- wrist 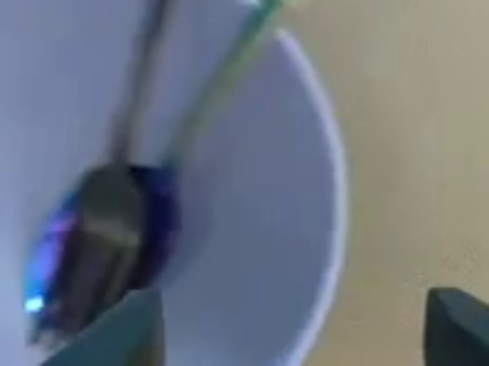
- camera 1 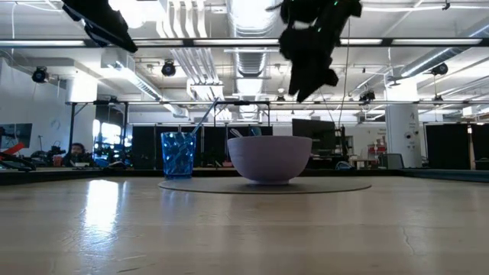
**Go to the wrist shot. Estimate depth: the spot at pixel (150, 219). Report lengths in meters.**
0.249 meters

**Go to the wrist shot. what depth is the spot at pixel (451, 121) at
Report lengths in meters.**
0.271 meters

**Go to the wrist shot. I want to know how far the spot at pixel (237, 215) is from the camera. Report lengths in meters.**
0.243 meters

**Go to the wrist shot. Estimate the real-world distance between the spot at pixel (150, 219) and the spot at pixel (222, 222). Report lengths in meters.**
0.022 meters

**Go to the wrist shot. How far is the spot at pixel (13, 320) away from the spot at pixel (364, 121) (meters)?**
0.138 meters

